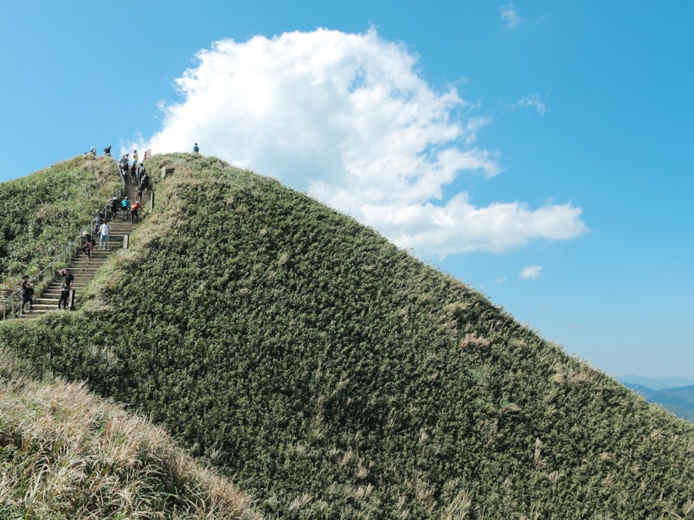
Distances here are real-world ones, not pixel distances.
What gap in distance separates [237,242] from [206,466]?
10.4m

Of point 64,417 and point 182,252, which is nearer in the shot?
point 64,417

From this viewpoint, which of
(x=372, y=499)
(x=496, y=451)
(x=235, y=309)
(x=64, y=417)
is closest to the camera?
(x=64, y=417)

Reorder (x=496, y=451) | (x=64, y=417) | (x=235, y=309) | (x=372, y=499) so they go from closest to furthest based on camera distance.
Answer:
(x=64, y=417) → (x=372, y=499) → (x=496, y=451) → (x=235, y=309)

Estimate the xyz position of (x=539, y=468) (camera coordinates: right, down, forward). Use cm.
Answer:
(625, 677, 1407)

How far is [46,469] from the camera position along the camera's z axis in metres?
7.67

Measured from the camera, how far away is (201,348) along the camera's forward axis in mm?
15090

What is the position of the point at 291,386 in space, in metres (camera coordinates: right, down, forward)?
(-1.80, 4.13, 14.44)

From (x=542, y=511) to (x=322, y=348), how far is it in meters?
8.58

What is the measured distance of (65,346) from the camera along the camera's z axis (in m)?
14.3

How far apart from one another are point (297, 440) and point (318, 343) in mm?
3851

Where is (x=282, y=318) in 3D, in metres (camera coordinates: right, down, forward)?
(-2.40, 2.21, 16.73)

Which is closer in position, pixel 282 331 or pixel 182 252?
pixel 282 331

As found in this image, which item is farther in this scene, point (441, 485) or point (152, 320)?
point (152, 320)

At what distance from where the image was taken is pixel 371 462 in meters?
12.9

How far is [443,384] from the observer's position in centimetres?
1579

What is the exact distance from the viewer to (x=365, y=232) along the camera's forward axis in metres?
23.8

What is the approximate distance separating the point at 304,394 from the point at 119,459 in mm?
6897

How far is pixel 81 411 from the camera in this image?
9.12 m

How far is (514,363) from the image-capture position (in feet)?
58.0

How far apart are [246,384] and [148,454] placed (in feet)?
18.3

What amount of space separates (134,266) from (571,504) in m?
17.8

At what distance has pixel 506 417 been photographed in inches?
605
